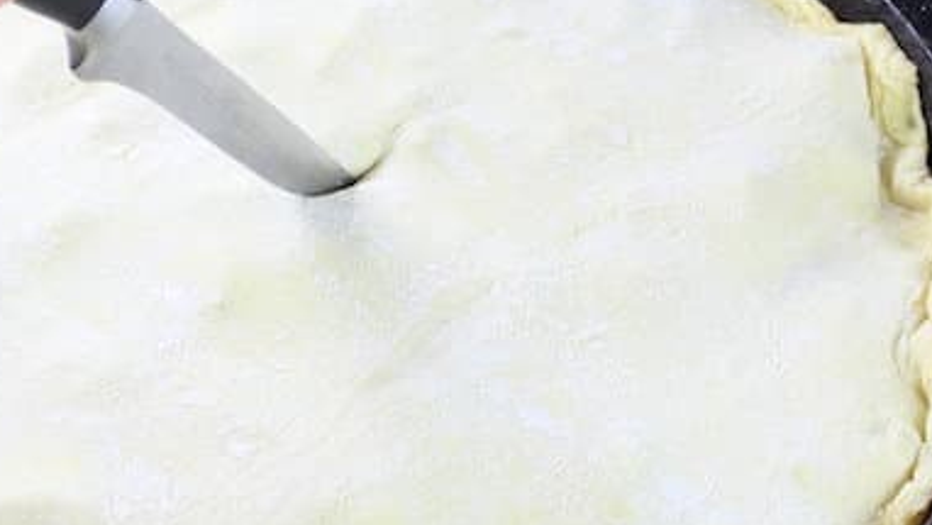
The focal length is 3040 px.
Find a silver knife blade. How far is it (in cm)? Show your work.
Position in the image: (201, 94)
Edge pixels: (91, 18), (345, 186)
Span in the image = √((345 - 91)² + (186 - 18)²) = 305 px
Real span ≈ 6.2 cm
Distance from the camera = focal length · real span / span in the image = 3040 · 6.2 / 305 = 61.8 cm
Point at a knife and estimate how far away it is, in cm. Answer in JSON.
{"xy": [91, 3], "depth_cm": 58.6}
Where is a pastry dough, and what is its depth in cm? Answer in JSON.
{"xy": [276, 362], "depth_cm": 62.3}
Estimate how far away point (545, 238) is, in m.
0.648
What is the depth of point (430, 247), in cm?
64.4
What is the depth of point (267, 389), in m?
0.619
